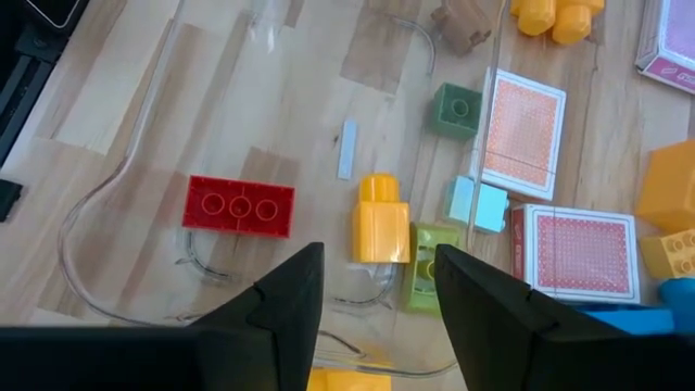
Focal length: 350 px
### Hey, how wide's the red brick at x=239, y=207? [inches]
Looks like 1.3 in.

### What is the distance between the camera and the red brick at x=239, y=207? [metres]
The depth is 0.216 m.

